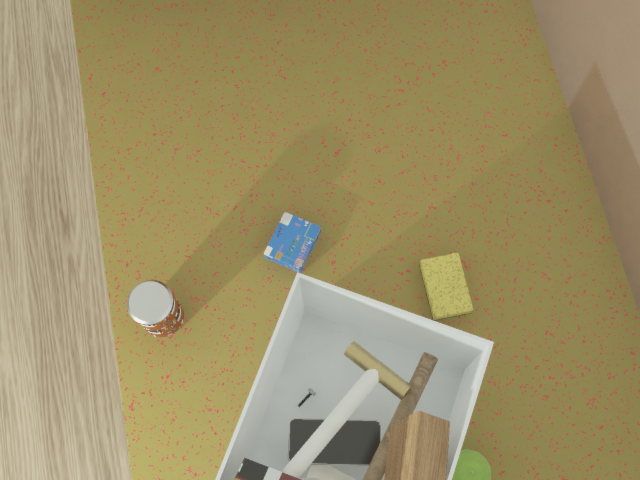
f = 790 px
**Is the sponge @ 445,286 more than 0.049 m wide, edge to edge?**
Yes

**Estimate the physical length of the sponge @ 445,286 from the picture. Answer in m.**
Approx. 0.11 m

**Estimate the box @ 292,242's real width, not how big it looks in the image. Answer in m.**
Approx. 0.07 m

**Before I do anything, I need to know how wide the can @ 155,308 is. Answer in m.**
Approx. 0.07 m

